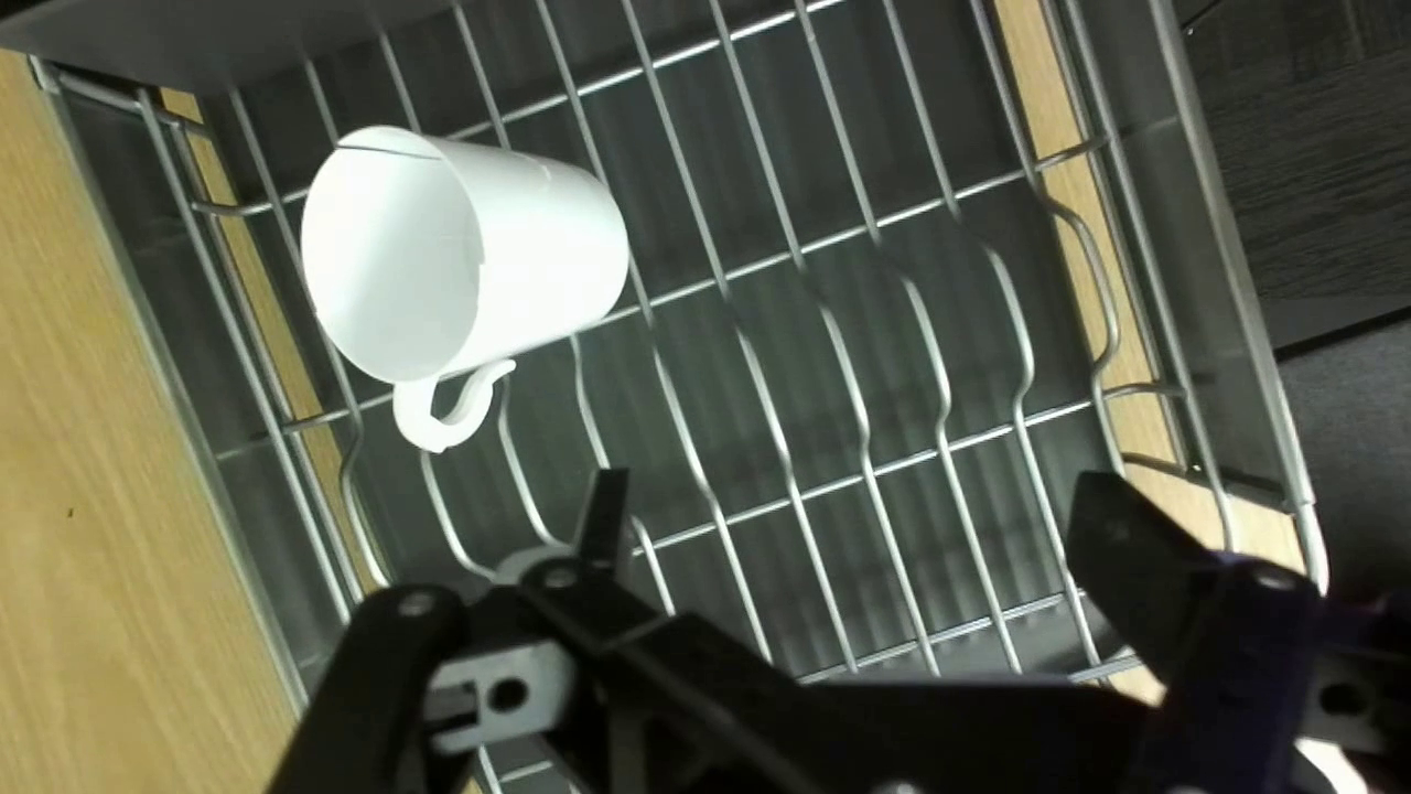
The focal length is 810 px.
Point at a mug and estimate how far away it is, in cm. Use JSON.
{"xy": [526, 229], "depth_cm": 23.6}
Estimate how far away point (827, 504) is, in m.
0.328
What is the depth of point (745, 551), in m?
0.331
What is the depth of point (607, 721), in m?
0.100
